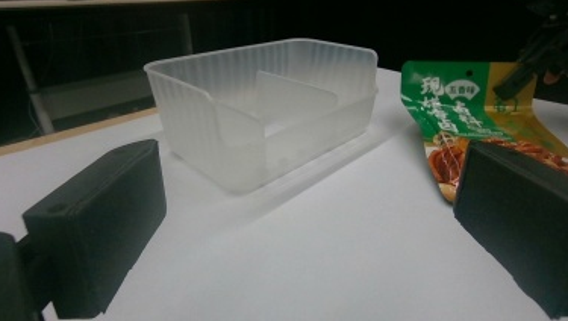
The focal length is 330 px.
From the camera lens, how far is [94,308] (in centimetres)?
6.6

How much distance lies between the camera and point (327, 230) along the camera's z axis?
254 mm

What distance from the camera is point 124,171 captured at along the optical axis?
0.08 meters

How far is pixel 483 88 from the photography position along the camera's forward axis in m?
0.40

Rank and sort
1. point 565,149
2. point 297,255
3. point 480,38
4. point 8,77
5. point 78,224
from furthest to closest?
point 8,77 → point 480,38 → point 565,149 → point 297,255 → point 78,224

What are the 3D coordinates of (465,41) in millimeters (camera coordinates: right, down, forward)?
(382, -250, 682)

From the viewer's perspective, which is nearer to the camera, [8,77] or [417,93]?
[417,93]

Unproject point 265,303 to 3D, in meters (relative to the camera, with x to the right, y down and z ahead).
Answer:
(-0.011, 0.086, 0.196)

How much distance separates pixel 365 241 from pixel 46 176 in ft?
1.00

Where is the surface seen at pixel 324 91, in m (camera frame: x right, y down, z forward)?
(0.043, -0.073, 0.349)

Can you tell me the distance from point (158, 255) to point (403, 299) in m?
0.17

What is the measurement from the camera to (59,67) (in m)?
1.54

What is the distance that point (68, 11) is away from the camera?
1021 mm

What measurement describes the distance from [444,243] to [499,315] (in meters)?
0.06

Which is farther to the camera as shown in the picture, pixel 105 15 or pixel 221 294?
pixel 105 15

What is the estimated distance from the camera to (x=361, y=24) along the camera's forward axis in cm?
87.2

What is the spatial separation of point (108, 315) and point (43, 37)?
1721 mm

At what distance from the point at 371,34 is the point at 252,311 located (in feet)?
2.69

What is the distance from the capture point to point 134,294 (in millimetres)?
200

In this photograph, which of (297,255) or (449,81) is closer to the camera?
(297,255)

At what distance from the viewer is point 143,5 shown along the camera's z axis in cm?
115.9

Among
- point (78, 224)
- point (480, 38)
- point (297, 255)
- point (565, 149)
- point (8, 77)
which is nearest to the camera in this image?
point (78, 224)

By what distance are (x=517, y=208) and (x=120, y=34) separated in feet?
6.39
